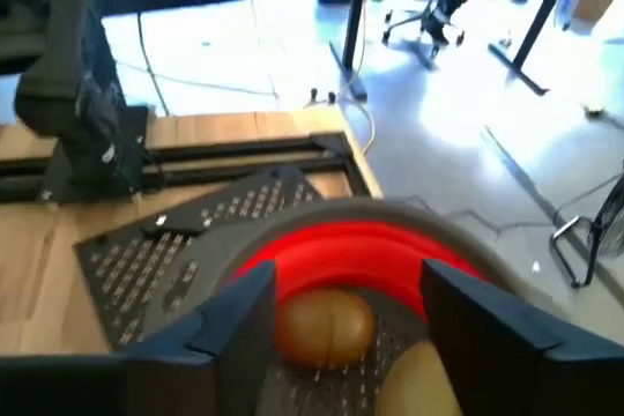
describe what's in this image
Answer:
A wrist view of open dark gripper jaws over a grey and red ring-shaped rim with rounded brown and tan objects by it, on a wooden table with a black perforated plate and a black frame, and a shiny floor with cables and furniture legs behind.
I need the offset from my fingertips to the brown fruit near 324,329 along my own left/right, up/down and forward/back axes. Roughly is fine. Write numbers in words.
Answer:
left by eight millimetres, then down by one hundred millimetres, then forward by ninety-nine millimetres
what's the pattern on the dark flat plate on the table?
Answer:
It has rows of small slots or holes all over it.
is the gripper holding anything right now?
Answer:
Nothing is clearly in its grip; the jaws are open, with a rounded brown object visible between them.
